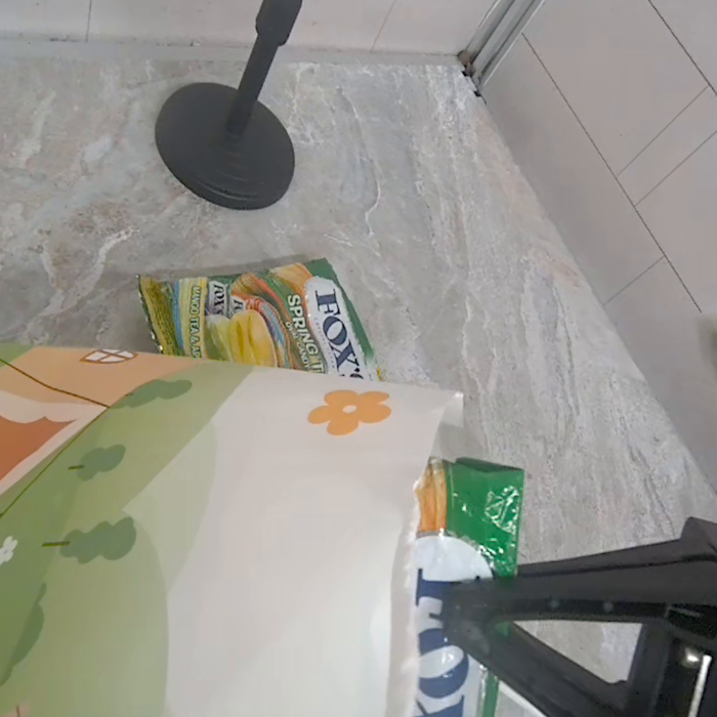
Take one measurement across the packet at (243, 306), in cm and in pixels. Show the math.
Real size ≈ 15.7 cm
Edges: (142, 294), (360, 321)
Apparent size = √((360 − 142)² + (321 − 294)²) = 220 px
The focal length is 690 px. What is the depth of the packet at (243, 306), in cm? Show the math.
Depth = focal length × real size / apparent size = 690 × 15.7 / 220 = 49.2 cm
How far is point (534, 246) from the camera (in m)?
0.675
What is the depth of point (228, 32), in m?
0.619
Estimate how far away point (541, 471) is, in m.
0.550
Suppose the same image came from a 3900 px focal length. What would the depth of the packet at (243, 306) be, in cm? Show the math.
Depth = focal length × real size / apparent size = 3900 × 15.7 / 220 = 278.3 cm
